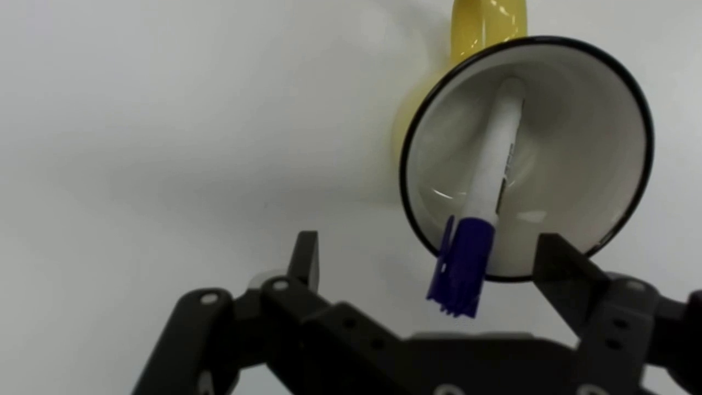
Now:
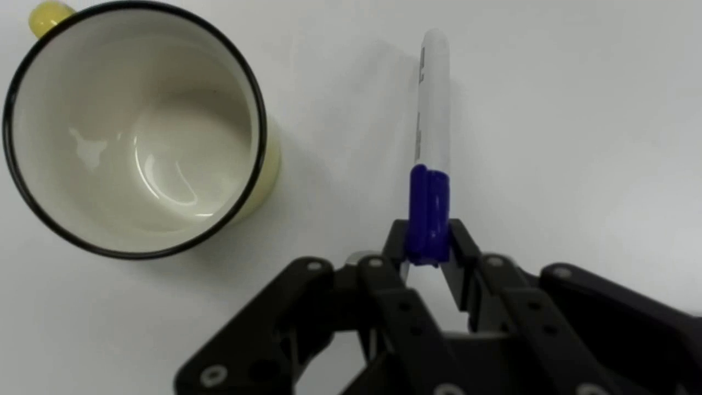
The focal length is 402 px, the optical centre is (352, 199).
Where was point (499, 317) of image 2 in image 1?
on the gripper
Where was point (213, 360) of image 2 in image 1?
on the gripper
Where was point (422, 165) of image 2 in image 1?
moved
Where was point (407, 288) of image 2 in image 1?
on the gripper
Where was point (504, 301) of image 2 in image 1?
on the gripper
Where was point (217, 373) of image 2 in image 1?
on the gripper
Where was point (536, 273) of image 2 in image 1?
on the gripper
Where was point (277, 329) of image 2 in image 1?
on the gripper
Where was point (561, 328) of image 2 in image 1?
on the gripper
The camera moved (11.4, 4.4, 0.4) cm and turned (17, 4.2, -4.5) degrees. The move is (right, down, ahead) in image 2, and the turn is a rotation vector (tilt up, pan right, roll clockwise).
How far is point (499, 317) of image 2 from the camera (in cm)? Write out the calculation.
Match in image 1: it moves with the camera, so can't triangulate
Estimated depth ≈ 10.1 cm
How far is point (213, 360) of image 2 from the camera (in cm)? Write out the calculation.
Match in image 1: it moves with the camera, so can't triangulate
Estimated depth ≈ 8.6 cm
